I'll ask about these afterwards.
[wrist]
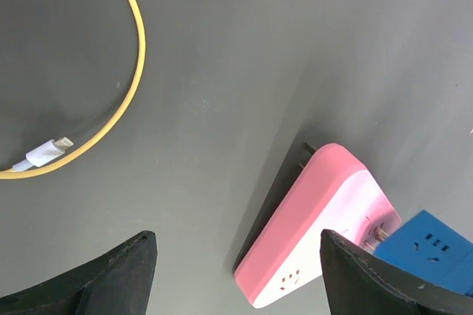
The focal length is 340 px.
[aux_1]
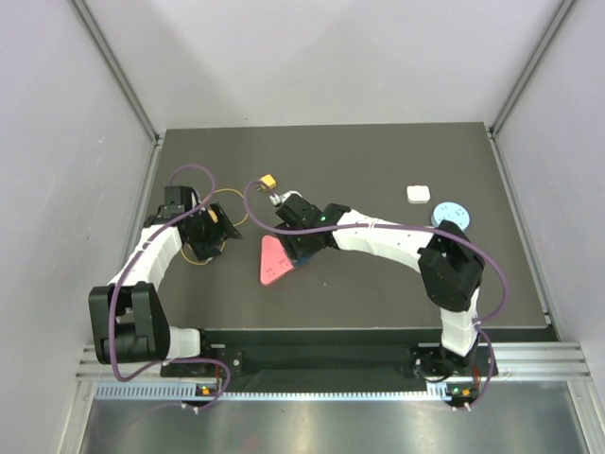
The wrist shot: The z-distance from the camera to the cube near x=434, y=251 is 23.3 centimeters.
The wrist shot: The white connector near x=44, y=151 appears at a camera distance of 15.4 centimeters.
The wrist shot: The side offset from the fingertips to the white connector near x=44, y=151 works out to 8.8 centimeters to the left.
